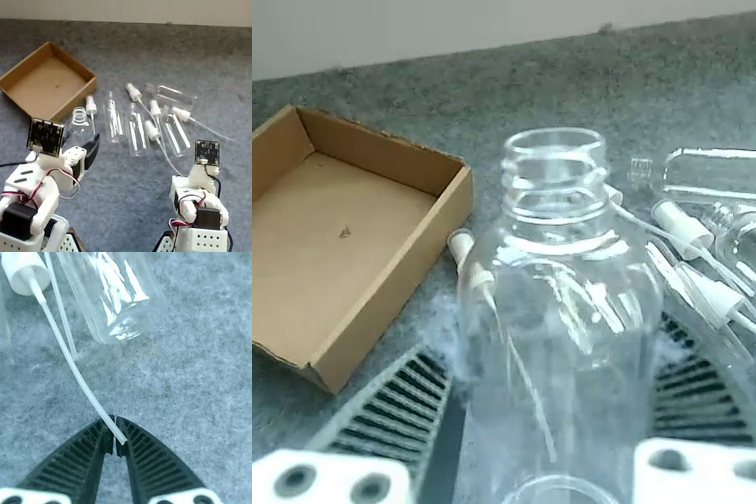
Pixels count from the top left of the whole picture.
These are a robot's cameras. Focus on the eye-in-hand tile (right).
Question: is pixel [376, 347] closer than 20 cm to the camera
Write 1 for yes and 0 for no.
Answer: 0

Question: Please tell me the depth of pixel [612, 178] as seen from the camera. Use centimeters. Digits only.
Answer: 35.4

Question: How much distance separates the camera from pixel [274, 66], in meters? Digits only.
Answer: 0.434

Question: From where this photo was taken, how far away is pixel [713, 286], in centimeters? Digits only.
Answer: 27.6

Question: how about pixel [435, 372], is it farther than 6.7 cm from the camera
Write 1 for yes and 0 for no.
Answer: 1

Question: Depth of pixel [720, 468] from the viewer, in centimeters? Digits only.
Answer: 7.4

